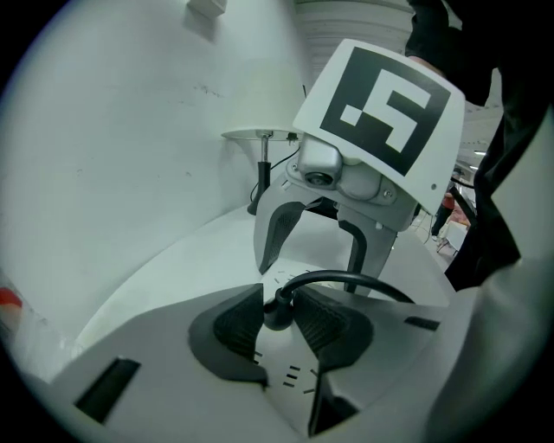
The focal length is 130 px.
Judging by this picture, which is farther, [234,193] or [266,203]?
[234,193]

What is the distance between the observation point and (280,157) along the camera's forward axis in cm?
63.5

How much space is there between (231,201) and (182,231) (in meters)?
0.170

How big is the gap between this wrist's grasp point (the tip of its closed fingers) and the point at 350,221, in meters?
0.079

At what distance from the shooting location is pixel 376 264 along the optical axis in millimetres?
100

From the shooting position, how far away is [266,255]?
13.8cm

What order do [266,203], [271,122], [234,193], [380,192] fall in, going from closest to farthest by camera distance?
[380,192] < [266,203] < [271,122] < [234,193]

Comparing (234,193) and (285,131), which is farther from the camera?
(234,193)

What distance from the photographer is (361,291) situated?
0.303ft

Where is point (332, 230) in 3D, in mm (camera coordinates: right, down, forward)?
(131, 19, 292)

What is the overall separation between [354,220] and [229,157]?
344mm

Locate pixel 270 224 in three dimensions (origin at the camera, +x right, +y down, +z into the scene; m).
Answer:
(-0.006, 0.002, 0.128)

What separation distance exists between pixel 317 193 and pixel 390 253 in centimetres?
24.7

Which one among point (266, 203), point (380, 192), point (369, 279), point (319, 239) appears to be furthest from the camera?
point (319, 239)

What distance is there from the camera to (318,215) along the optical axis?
0.353m

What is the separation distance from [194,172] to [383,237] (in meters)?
0.327

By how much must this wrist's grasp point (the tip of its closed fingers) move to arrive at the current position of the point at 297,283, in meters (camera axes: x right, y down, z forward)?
(0.003, -0.022, -0.047)

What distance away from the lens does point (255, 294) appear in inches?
2.69

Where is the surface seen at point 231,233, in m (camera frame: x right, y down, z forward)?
(-0.096, 0.023, 0.266)

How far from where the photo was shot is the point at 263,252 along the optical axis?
5.37 inches

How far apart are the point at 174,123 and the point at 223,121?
5.40 inches

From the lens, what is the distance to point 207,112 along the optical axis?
0.219 metres

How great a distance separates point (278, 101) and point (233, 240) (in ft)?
0.894

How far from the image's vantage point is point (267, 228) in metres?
0.128

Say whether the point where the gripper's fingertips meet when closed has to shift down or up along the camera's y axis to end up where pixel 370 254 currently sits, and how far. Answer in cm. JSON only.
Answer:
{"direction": "up", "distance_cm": 2.4}

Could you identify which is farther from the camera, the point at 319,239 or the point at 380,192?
the point at 319,239

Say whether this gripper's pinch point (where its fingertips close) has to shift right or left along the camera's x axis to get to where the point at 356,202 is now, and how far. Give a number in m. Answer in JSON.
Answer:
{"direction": "right", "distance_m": 0.058}
